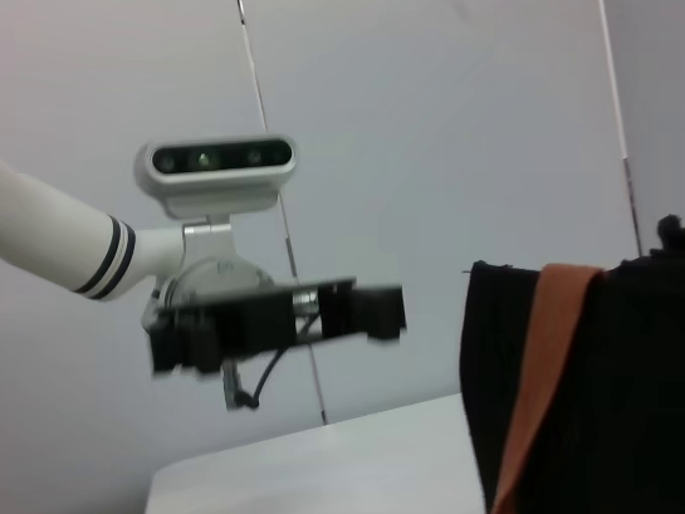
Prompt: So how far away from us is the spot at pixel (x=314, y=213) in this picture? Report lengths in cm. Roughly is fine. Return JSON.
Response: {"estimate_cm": 85}

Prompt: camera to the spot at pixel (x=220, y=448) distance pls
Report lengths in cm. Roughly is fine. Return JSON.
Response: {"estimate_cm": 84}

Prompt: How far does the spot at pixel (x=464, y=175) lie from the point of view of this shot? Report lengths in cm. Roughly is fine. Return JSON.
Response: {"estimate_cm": 88}

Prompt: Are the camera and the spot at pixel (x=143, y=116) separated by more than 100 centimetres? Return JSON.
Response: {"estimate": false}

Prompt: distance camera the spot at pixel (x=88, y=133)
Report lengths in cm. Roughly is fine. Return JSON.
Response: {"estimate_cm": 80}

